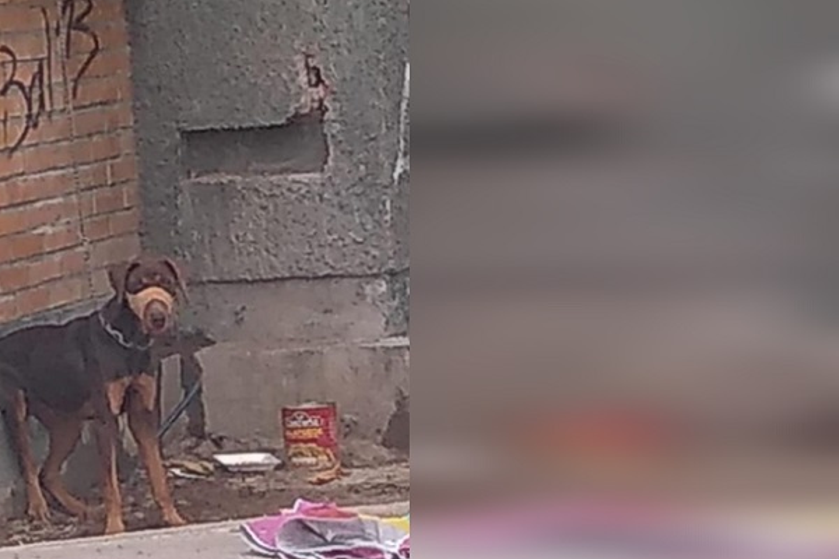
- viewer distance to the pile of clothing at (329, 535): 497 cm.
